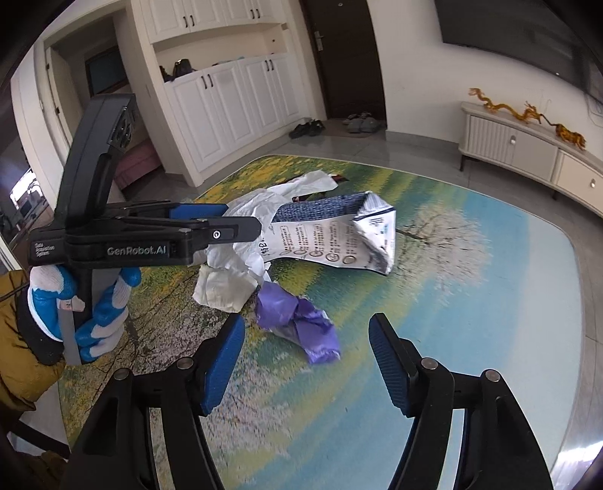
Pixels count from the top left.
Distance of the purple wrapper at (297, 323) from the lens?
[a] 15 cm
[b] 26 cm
a
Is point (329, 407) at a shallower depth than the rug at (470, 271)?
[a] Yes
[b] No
a
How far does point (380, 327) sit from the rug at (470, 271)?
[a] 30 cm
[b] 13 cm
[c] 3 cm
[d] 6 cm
b
